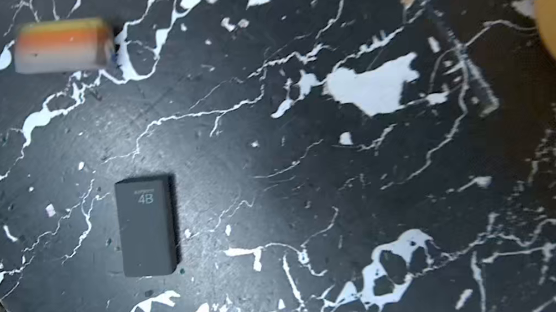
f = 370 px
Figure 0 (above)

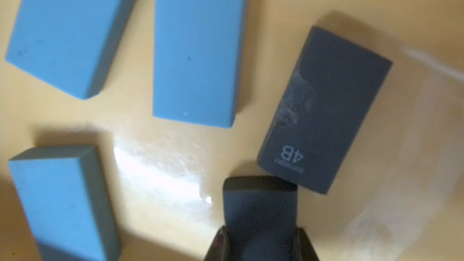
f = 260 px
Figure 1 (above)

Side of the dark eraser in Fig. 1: right.
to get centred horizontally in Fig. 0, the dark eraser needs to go right.
